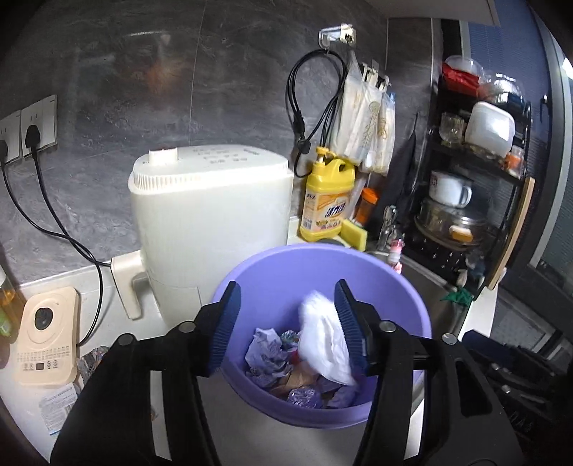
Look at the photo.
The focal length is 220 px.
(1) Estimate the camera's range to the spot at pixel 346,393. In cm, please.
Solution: It's 17.5 cm away.
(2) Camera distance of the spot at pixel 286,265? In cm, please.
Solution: Somewhere near 24.8 cm.
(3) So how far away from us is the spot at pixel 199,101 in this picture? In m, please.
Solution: It's about 0.325 m away.
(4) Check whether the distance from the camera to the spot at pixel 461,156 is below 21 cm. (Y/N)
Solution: N.
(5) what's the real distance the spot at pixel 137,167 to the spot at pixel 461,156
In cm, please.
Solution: Around 68.8 cm, point to point.
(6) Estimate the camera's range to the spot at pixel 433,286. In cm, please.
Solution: 46.8 cm from the camera.
